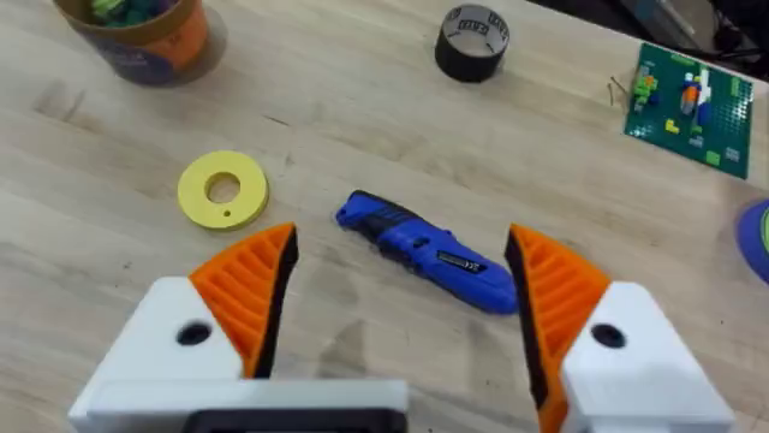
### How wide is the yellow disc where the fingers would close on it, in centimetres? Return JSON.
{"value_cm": 9}

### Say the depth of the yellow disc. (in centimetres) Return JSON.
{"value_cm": 45}

